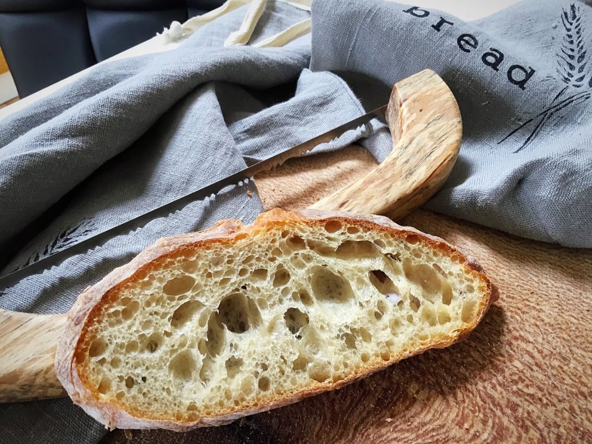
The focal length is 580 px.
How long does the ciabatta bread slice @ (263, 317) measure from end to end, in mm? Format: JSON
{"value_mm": 150}
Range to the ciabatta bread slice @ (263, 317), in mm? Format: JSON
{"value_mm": 199}
